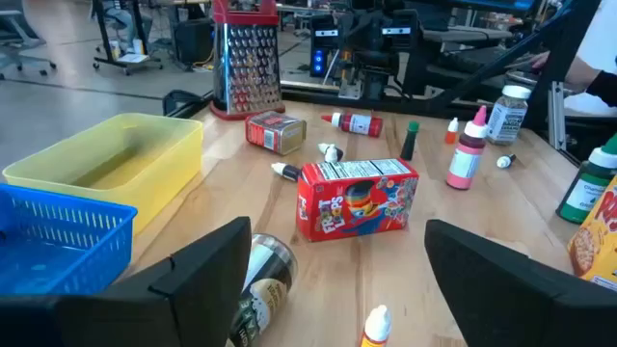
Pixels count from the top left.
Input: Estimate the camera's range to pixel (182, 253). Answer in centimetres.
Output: Roughly 7.7 cm.
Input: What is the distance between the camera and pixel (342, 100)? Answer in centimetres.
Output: Roughly 61.9 cm.
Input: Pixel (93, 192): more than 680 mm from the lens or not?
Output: No.
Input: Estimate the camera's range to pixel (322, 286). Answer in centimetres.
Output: Roughly 26.0 cm.
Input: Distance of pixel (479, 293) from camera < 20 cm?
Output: Yes.
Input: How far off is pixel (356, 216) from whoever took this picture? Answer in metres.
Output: Roughly 0.307 m.
